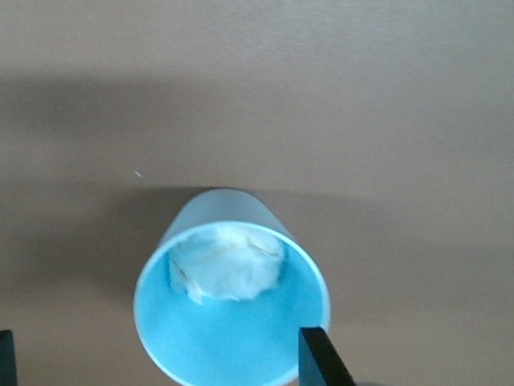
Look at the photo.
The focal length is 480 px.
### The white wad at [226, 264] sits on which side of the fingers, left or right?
Right.

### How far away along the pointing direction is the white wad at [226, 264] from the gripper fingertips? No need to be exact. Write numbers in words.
Eight centimetres.

